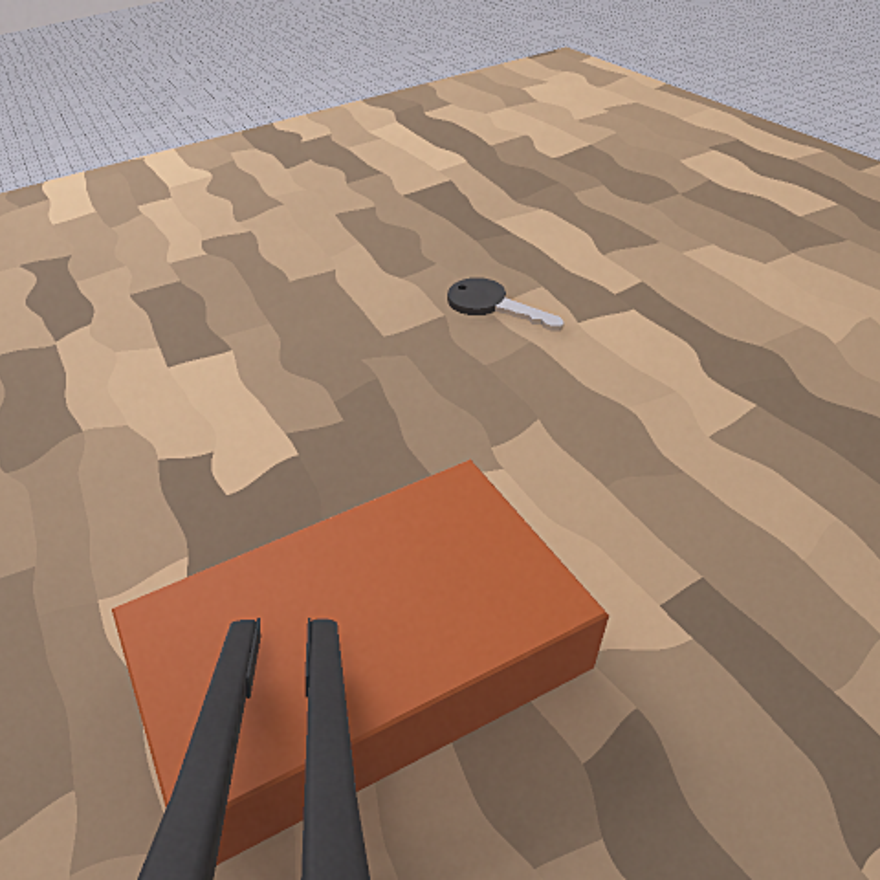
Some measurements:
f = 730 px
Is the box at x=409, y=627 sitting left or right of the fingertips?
Right
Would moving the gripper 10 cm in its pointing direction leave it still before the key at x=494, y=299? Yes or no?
Yes
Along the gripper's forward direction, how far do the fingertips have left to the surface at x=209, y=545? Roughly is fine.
Around 3 in
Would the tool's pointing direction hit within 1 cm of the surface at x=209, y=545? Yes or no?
No
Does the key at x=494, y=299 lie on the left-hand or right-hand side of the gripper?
Right
